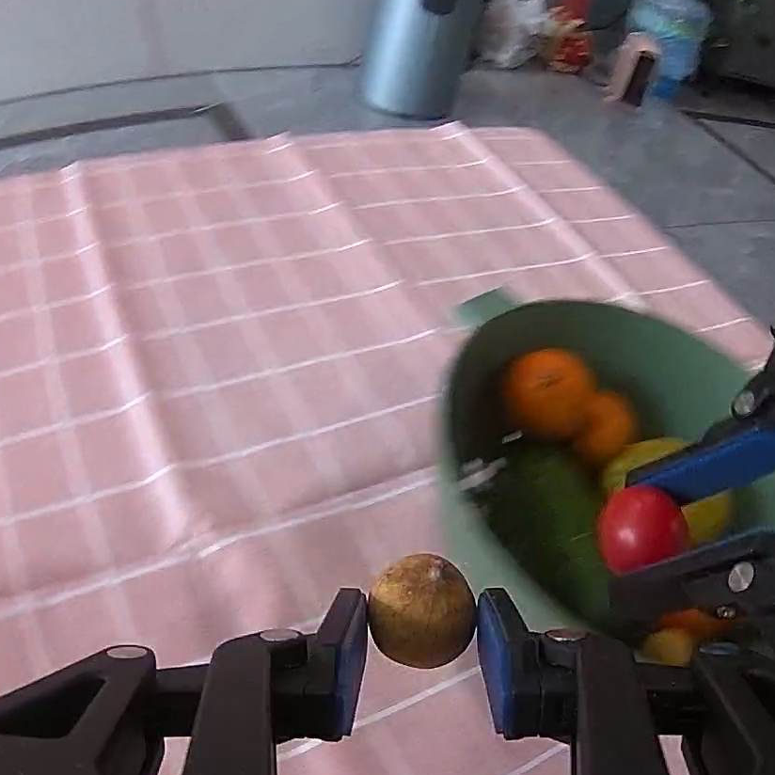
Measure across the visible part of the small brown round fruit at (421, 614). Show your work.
True size: about 2.6 cm
Edge pixels: (421, 553), (421, 670)
Apparent size = 670 - 553 = 117 px
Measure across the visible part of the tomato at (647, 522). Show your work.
True size: about 2.4 cm
Edge pixels: (597, 539), (681, 511)
Apparent size = sqrt((681 - 597)^2 + (539 - 511)^2) = 89 px
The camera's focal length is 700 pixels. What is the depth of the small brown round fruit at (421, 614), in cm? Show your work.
Distance from the camera = focal length * true size / apparent size = 700 * 2.6 / 117 = 15.6 cm
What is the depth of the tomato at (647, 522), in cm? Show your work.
Distance from the camera = focal length * true size / apparent size = 700 * 2.4 / 89 = 18.9 cm
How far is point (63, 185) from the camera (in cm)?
43.6
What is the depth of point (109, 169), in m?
0.457
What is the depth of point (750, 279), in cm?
143.8
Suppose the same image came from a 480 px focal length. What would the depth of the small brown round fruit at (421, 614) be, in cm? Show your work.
Distance from the camera = focal length * true size / apparent size = 480 * 2.6 / 117 = 10.7 cm
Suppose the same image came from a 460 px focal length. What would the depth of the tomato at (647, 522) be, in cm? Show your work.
Distance from the camera = focal length * true size / apparent size = 460 * 2.4 / 89 = 12.4 cm
